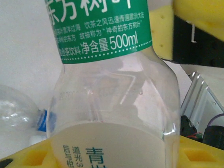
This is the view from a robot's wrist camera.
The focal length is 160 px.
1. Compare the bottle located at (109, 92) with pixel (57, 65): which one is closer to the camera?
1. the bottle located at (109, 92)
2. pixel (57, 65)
1.
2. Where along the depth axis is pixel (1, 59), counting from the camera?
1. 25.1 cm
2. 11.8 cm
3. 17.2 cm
1.
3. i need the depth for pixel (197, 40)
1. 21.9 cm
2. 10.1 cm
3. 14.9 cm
3.
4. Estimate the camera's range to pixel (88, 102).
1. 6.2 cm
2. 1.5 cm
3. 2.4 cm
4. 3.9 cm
1.
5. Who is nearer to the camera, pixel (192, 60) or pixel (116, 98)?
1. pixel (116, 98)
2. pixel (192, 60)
1.
